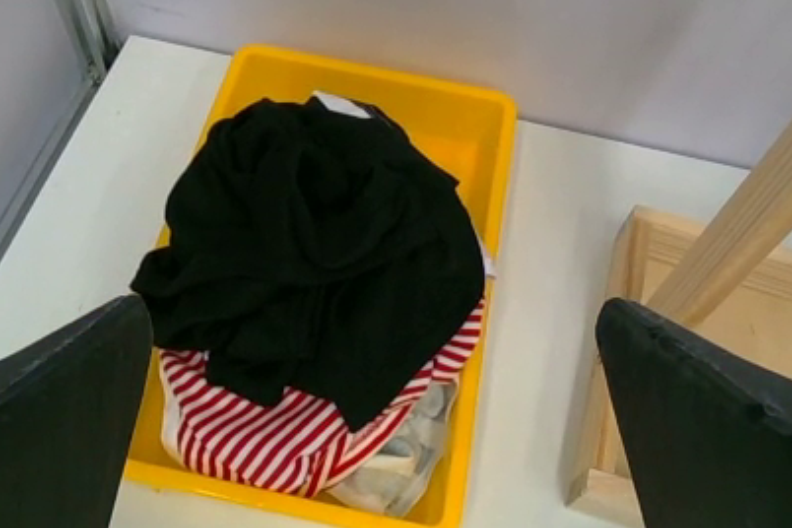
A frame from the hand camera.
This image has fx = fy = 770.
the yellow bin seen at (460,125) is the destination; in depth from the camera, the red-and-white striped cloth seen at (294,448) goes farther
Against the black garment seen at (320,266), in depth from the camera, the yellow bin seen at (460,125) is farther.
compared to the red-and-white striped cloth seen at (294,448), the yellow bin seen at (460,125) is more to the right in this shot.
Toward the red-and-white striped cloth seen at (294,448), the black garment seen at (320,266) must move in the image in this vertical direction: down.
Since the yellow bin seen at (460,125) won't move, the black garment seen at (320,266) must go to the right in the image to meet it.
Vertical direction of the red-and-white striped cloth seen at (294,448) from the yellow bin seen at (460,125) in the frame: down
